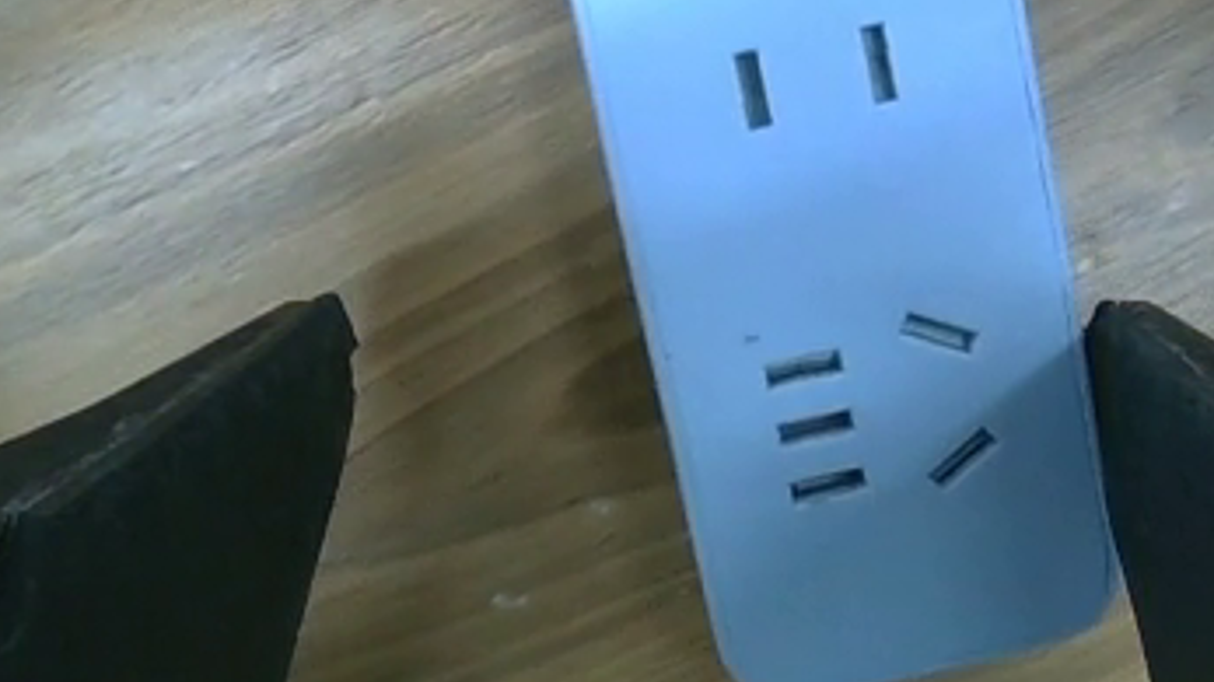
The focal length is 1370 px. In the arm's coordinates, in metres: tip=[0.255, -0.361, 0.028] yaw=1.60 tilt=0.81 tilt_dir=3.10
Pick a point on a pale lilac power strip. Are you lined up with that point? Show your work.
Pale lilac power strip: at (813, 92)
Where the gripper would land, going straight down: (715, 329)
Offset right in the image ~ 0.009 m
Offset up in the image ~ 0.027 m
Image right, in the arm's axes = (cos(yaw), sin(yaw)) = (cos(1.60), sin(1.60)) = (-0.029, 1.000)
Image up, in the arm's axes = (-sin(yaw), cos(yaw)) = (-1.000, -0.029)
Move = offset right * image right + offset up * image up = 0.009 * (-0.029, 1.000) + 0.027 * (-1.000, -0.029) = (-0.027, 0.008) m
Goal = tip + move = (0.255, -0.361) + (-0.027, 0.008) = (0.228, -0.353) m
Length of the move = sqrt((-0.027)**2 + 0.008**2) = 0.028 m
Lined up (within 0.02 m)? 0.028 >= 0.02, so no
